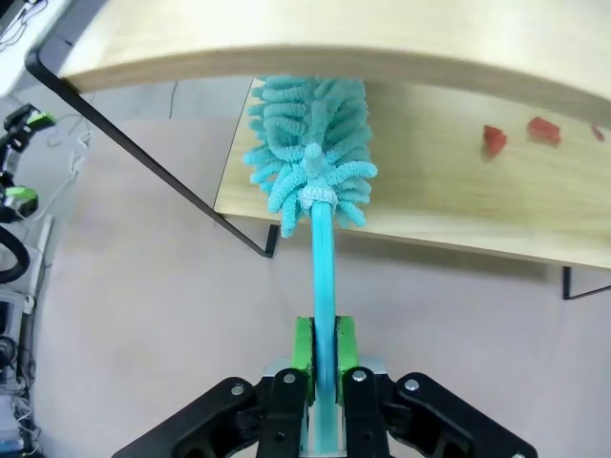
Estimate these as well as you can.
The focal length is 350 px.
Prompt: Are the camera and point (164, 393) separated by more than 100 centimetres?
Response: No.

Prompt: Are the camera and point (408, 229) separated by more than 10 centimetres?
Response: Yes.

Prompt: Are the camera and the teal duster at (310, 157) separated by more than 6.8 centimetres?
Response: Yes.

